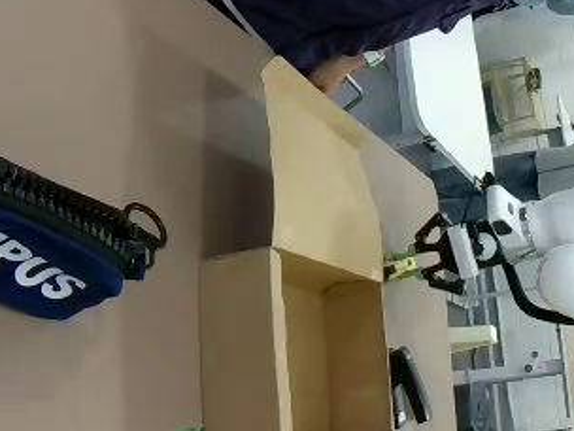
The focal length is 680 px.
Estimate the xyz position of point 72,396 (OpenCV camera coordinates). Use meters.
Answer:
(-0.165, 0.134, 0.491)

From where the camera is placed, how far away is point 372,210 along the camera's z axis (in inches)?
32.57

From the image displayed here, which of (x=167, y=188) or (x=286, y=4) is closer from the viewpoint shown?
(x=167, y=188)

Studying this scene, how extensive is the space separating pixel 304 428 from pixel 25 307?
0.403 meters

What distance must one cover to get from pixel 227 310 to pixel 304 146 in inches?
7.60

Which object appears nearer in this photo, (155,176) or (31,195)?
(31,195)

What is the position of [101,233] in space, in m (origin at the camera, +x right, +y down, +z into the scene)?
(-0.117, 0.011, 0.418)

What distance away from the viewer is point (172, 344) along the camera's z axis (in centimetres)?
60.1

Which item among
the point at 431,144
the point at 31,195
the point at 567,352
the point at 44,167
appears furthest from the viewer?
the point at 567,352

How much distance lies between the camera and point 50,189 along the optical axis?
1.303 ft

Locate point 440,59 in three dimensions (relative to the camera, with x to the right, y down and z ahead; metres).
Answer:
(0.344, -0.357, 1.500)

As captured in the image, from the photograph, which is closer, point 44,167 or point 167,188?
point 44,167

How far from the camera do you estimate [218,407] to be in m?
0.609

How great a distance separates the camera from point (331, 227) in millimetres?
720

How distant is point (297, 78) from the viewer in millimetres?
727

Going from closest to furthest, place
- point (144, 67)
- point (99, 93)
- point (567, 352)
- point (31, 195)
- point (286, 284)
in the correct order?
point (31, 195) < point (99, 93) < point (144, 67) < point (286, 284) < point (567, 352)

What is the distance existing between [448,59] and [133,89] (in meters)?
1.112

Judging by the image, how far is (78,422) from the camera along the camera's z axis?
1.610 ft

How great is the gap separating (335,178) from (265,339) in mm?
230

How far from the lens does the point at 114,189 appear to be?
0.574 m

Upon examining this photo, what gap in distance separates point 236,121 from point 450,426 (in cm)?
70.6

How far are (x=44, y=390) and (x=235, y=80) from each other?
421 millimetres

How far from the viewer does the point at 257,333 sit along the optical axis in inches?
23.70
